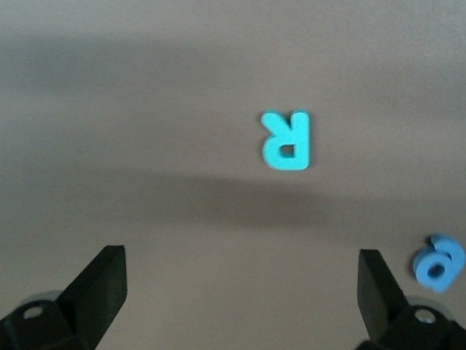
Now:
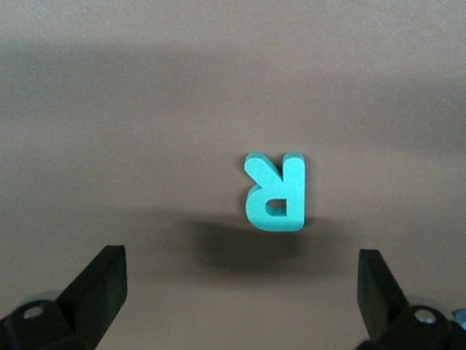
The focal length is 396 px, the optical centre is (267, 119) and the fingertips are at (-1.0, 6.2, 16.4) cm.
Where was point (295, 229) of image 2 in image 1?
[302, 168]
